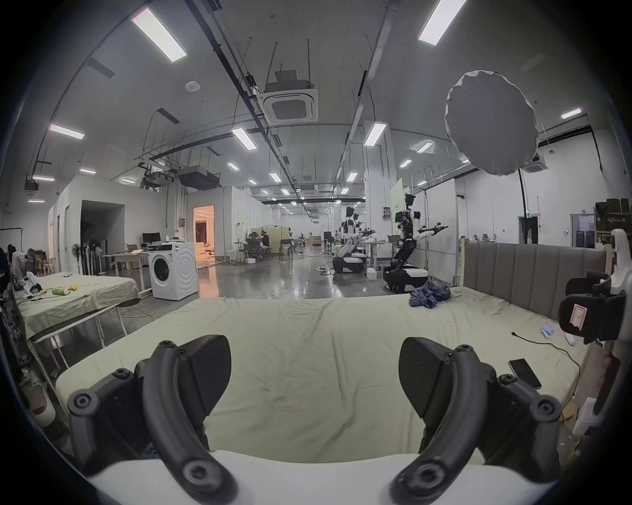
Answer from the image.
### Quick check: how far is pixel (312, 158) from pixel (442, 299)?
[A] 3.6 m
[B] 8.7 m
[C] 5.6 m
[B] 8.7 m

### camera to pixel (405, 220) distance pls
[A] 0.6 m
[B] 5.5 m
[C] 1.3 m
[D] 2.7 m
[D] 2.7 m

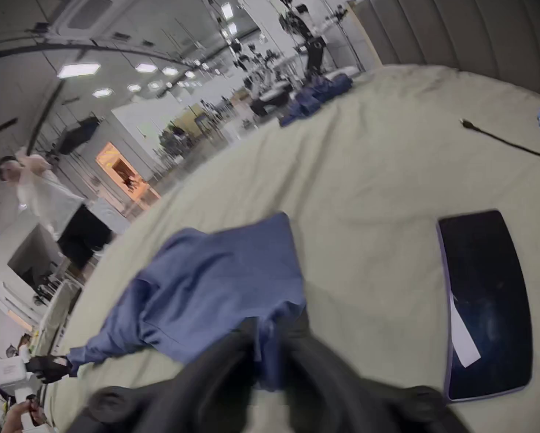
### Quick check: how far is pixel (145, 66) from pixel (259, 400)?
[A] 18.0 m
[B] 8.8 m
[B] 8.8 m

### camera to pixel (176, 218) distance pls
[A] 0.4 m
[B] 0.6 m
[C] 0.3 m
[B] 0.6 m

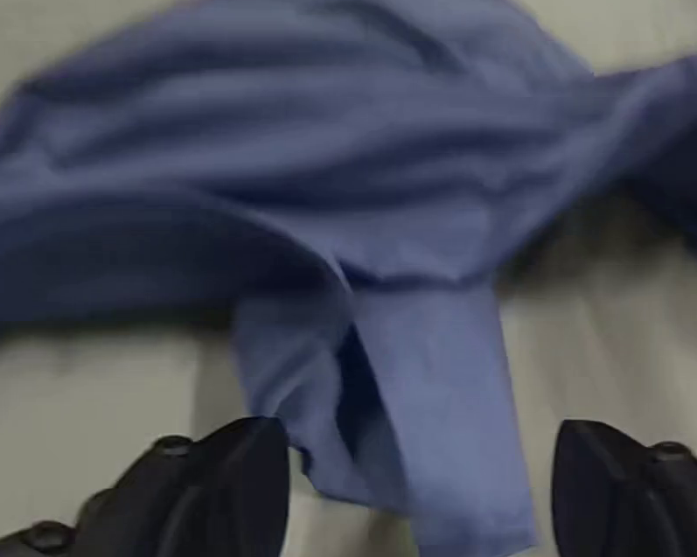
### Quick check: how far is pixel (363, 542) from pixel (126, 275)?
0.1 m

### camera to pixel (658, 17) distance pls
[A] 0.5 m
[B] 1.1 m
[A] 0.5 m

